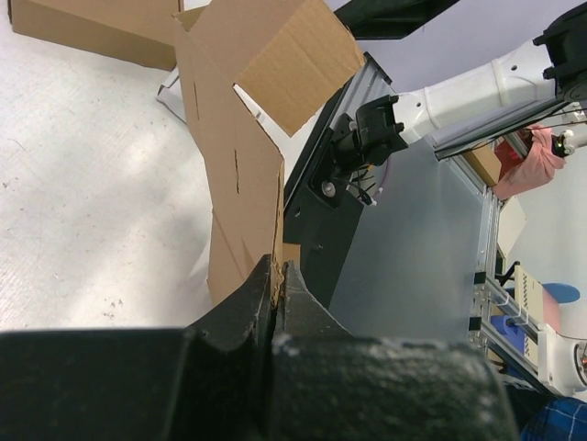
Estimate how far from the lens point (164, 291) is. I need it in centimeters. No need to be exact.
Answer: The depth is 43 cm.
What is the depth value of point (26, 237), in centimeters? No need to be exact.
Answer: It's 36 cm away.
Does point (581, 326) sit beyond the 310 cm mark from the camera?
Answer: nope
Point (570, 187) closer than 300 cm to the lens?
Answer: yep
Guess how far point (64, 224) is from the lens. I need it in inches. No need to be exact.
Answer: I'd estimate 15 in.
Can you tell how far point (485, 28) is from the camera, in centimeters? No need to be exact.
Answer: Estimated at 67 cm.
